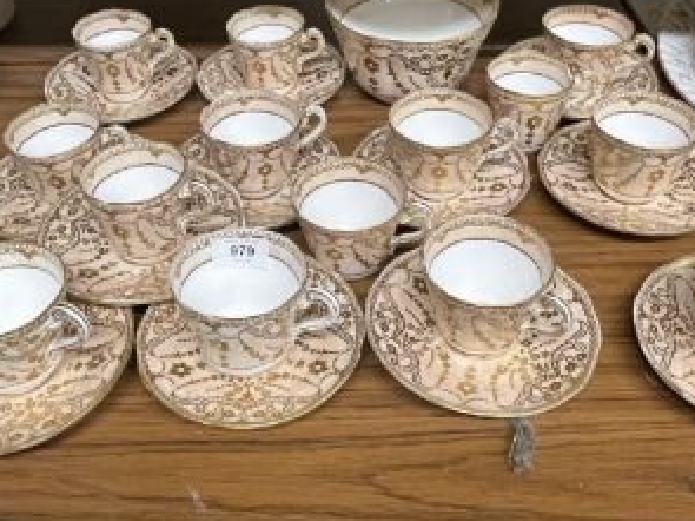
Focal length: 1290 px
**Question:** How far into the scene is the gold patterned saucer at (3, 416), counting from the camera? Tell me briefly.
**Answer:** The camera is 71.6 centimetres from the gold patterned saucer at (3, 416).

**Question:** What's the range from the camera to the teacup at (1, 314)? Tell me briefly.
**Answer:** It's 76.2 centimetres away.

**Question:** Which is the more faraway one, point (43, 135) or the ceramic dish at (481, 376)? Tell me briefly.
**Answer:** The farther one is point (43, 135).

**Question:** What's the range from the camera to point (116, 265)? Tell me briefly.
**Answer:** Approximately 80.2 centimetres.

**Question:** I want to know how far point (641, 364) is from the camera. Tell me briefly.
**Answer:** Somewhere near 73.7 centimetres.

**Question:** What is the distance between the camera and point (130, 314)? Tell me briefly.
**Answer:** I'd estimate 76.8 centimetres.

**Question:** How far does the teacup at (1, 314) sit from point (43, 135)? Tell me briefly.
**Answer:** 17.1 centimetres

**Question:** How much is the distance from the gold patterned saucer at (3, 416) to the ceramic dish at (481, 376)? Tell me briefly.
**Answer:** The distance is about 26.9 centimetres.

